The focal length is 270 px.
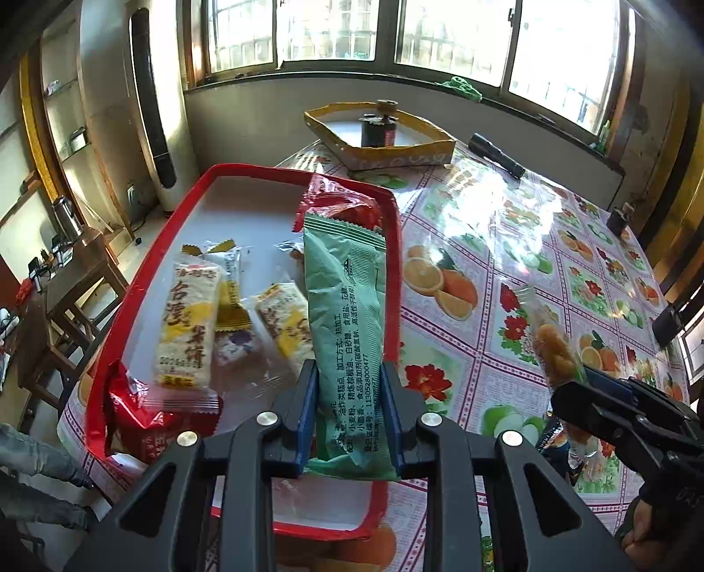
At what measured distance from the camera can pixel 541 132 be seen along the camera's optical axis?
84.8 cm

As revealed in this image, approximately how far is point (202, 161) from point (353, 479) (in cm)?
220.7

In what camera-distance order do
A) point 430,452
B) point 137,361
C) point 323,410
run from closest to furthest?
point 430,452 → point 323,410 → point 137,361

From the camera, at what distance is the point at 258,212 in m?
0.245

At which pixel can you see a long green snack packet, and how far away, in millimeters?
(347,317), 117 millimeters

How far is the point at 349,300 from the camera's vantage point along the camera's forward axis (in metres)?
0.121

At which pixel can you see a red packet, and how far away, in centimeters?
(339, 206), 20.8 centimeters

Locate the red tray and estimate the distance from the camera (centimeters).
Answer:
(149, 273), 18.1 centimeters

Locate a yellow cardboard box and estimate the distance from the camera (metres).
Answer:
[396, 158], 0.348 metres

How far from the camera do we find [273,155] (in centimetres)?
149.0

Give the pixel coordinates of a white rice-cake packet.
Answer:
(187, 325)

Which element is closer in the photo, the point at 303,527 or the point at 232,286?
the point at 303,527

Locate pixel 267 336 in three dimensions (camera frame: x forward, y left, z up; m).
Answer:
(0.174, 0.055, -0.026)

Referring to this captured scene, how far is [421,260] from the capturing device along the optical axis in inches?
10.37

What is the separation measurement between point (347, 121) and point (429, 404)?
585mm

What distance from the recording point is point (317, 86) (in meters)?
1.085

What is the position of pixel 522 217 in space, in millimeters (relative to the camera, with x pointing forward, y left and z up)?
(385, -301, 140)

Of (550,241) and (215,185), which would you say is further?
(550,241)

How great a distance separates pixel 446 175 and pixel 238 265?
0.348m

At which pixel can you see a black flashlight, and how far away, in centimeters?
[494,154], 51.2 centimeters

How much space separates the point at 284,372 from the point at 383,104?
0.398 m

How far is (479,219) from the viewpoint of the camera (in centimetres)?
34.6

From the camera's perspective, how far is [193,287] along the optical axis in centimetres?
14.6
